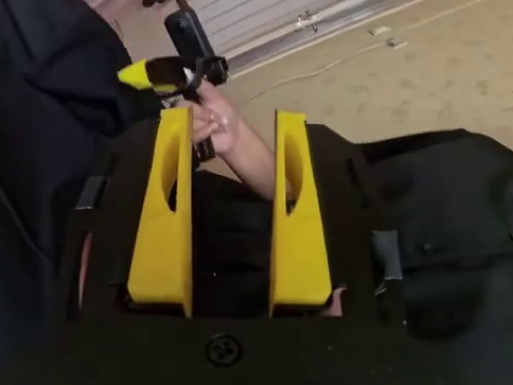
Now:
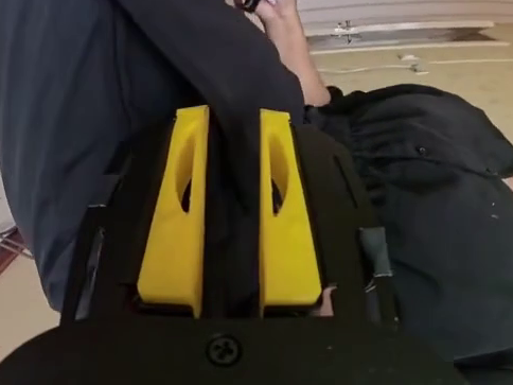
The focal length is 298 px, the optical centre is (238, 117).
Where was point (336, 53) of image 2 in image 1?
[306, 48]
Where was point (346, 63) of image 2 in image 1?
[319, 59]
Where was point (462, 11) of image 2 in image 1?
out of view
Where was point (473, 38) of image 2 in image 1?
out of view
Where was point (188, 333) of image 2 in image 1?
on the gripper
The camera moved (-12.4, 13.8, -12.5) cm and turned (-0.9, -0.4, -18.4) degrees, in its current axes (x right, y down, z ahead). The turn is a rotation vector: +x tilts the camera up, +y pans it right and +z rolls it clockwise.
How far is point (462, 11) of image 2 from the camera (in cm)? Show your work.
Same point in image 1: out of view, so can't triangulate
Depth by eye ≈ 236.1 cm
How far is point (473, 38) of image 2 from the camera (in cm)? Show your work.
Same point in image 1: out of view, so can't triangulate
Depth by eye ≈ 183.7 cm
